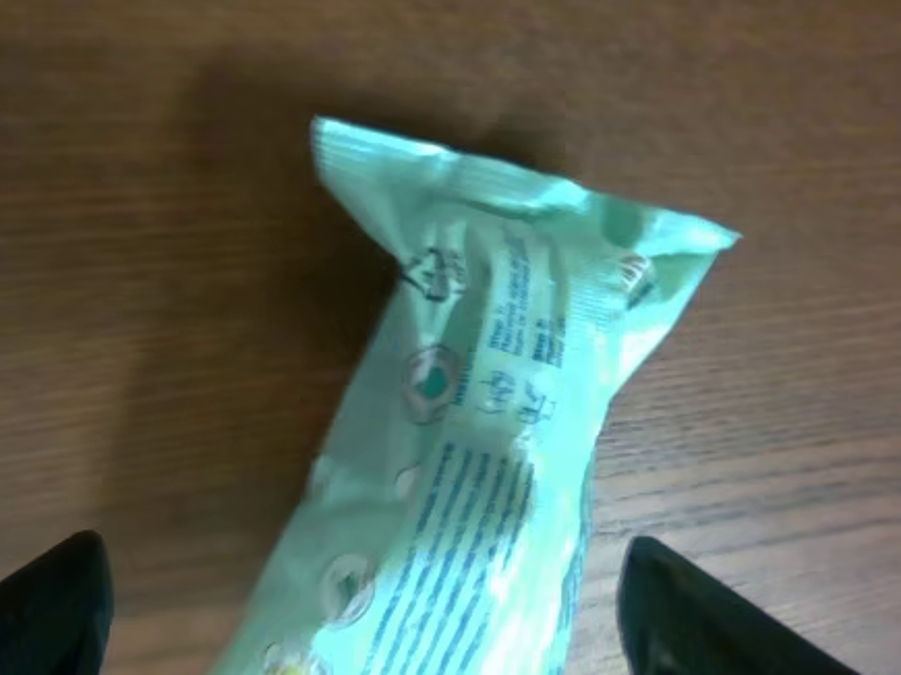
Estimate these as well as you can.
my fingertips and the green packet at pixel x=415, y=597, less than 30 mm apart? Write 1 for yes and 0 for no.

1

